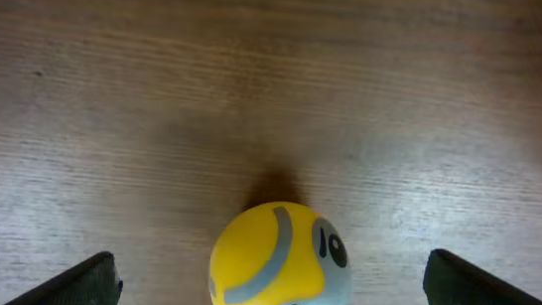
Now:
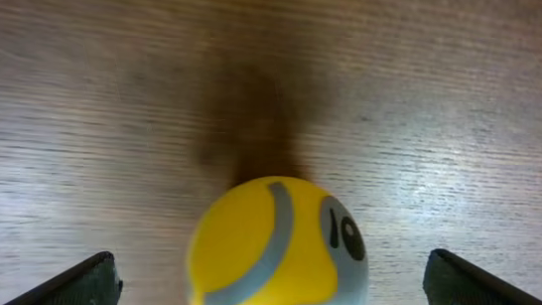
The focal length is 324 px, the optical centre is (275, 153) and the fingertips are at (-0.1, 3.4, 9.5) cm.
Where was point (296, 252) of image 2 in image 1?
[293, 260]
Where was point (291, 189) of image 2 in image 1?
[291, 212]
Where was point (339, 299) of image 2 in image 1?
[327, 295]
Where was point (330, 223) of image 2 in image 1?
[319, 238]
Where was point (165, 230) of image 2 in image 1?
[189, 244]
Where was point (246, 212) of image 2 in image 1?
[257, 229]
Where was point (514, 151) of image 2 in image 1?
[475, 182]
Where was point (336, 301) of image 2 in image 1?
[324, 297]
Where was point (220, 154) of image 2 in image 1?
[237, 183]
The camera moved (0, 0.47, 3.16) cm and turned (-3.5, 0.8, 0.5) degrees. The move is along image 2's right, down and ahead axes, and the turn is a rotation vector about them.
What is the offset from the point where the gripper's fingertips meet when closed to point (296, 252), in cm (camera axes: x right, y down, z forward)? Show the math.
In image 1: (293, 260)
Lens distortion: small
Corrected for the turn = (293, 260) rotated by (3.5, -0.8, -0.5) degrees = (289, 238)
Shift in y = 238 - 252 = -14 px
Pixels from centre = 238 - 153 = 85 px
Depth = (focal length × move down - pixels from centre × move ahead) / shift = (324 × 0.47 - 85 × 3.16) / (-14) = (152.28 - 268.6) / (-14) = -116.32 / (-14) = 8.3 cm
Right of the camera = (x - centre x) × depth / focal length = (296 - 275) × 8.3 / 324 = 0.5 cm
Down from the camera = (y - centre y) × depth / focal length = (252 - 153) × 8.3 / 324 = 2.5 cm
Offset = (right, down, depth) - fingertips = (0.5, 2.5, 8.3) - (-0.1, 3.4, 9.5) = (0.6, -0.9, -1.2) cm
If I closed now, would that point be between the fingertips? maybe
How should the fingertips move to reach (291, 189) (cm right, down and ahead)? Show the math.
In image 1: (291, 212)
Lens distortion: small
Corrected for the turn = (291, 212) rotated by (3.5, -0.8, -0.5) degrees = (287, 192)
Shift in x = 287 - 291 = -4 px, too small to triangulate
Depth by eye ≈ 9.4 cm
Right of the camera = (x - centre x) × depth / focal length = (291 - 275) × 9.4 / 324 = 0.5 cm
Down from the camera = (y - centre y) × depth / focal length = (189 - 153) × 9.4 / 324 = 1.0 cm
Offset = (right, down, depth) - fingertips = (0.5, 1.0, 9.4) - (-0.1, 3.4, 9.5) = (0.6, -2.4, -0.1) cm
If I closed now, would that point be between the fingertips? no
